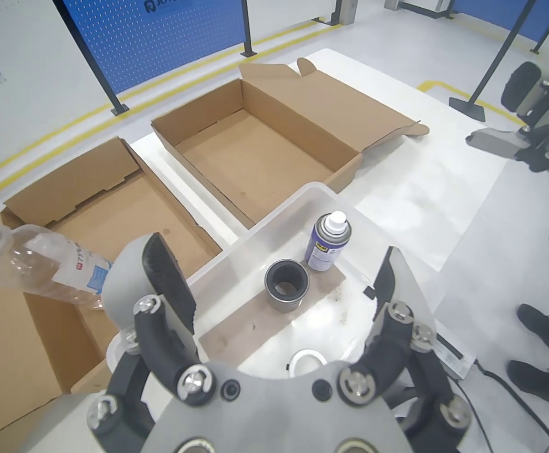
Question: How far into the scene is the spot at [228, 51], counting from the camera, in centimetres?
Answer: Approximately 226.2 cm.

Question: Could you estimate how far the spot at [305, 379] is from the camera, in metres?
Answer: I'd say 0.059 m.

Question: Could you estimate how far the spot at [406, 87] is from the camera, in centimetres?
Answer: Roughly 57.5 cm from the viewpoint.

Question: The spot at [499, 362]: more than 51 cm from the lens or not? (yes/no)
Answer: yes

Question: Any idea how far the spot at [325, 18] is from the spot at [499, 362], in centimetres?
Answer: About 375.2 cm apart.

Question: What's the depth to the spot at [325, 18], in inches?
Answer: I'd estimate 106.5 in.

